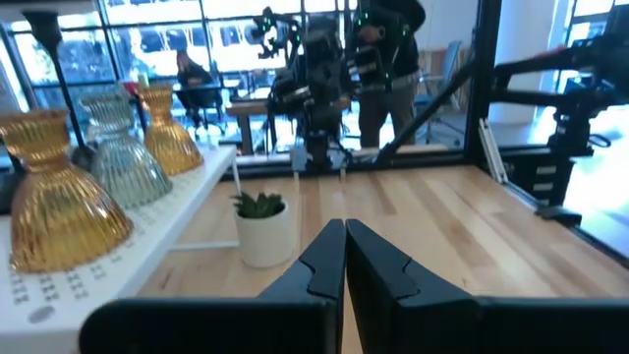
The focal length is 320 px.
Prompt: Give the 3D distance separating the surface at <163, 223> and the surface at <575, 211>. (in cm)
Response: 60.5

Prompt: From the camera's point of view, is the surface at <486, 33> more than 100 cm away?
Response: Nope

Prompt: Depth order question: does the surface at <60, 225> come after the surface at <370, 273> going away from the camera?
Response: Yep

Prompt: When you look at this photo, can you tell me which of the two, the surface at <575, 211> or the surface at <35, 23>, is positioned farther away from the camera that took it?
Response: surface at <575, 211>

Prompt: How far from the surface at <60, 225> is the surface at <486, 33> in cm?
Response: 79.4

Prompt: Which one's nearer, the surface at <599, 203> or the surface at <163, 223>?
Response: surface at <163, 223>

